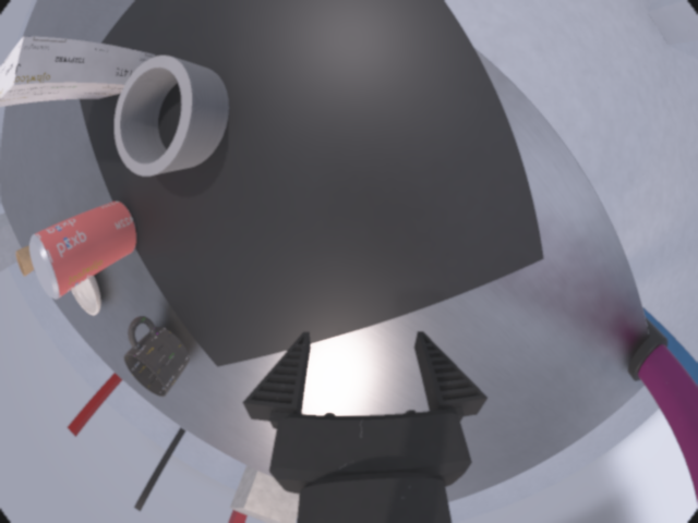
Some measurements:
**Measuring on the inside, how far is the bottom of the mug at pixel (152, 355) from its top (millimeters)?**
About 62 millimetres

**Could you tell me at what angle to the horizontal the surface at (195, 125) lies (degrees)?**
About 90°

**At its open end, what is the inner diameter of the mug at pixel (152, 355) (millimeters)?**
About 73 millimetres

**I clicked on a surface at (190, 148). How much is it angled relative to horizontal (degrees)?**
About 90°

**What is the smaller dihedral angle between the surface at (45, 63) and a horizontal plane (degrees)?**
About 90°

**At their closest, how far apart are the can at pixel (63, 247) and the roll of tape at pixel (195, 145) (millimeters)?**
About 82 millimetres

